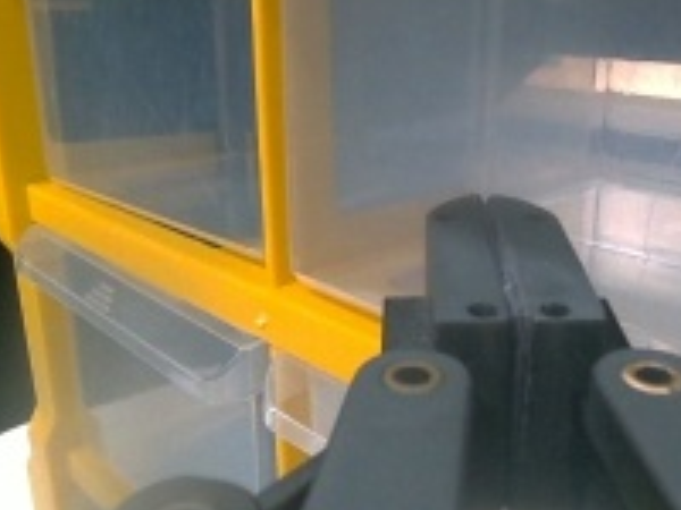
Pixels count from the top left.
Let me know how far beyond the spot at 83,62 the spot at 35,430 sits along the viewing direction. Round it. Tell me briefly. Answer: Just about 0.06m.
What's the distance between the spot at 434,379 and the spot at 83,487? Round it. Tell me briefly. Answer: The distance is about 0.23m.
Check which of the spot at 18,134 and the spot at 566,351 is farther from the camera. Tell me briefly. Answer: Farther: the spot at 18,134
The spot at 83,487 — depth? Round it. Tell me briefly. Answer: About 0.27m.
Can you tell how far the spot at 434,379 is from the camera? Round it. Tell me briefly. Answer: Its depth is about 0.07m.
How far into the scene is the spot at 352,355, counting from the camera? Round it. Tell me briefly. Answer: The spot at 352,355 sits about 0.13m away.
